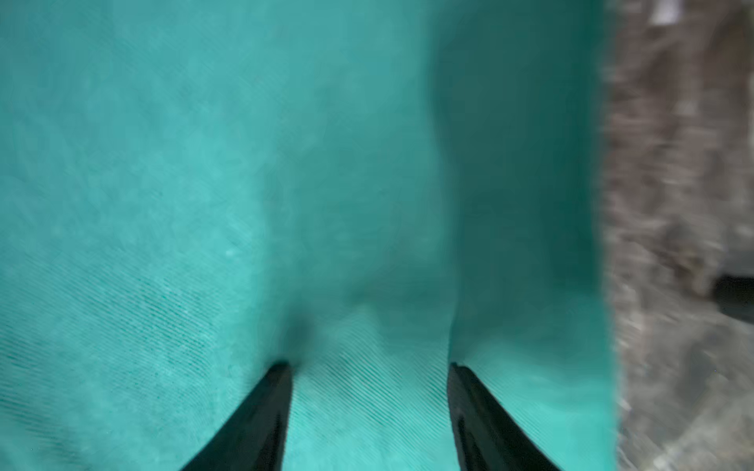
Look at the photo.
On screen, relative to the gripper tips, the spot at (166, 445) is lower.
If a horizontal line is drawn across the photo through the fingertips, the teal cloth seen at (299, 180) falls above it.
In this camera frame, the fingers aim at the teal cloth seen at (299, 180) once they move up.
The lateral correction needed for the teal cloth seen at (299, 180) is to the left.
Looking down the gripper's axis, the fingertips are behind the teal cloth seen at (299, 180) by 0.021 meters.
